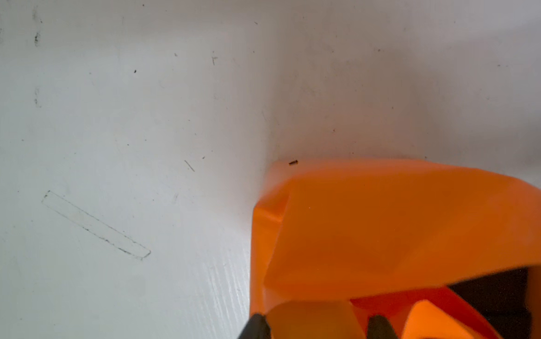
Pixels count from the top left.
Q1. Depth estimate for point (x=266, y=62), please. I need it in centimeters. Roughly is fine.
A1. 24 centimeters

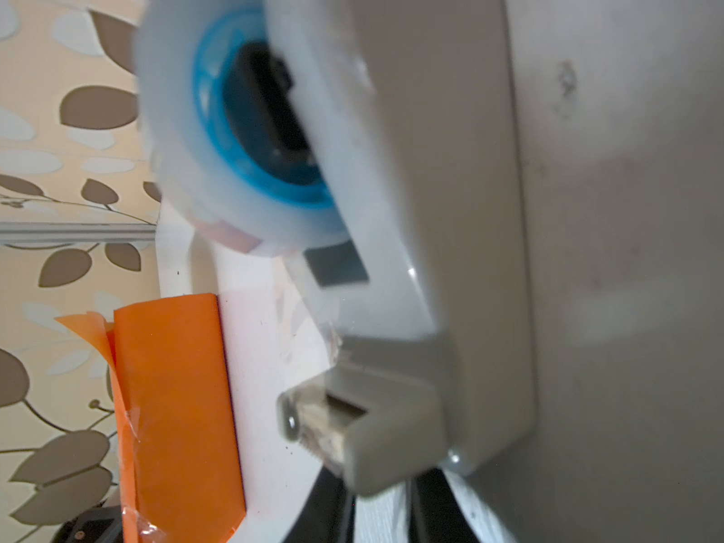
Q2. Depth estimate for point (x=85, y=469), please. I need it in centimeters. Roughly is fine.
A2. 67 centimeters

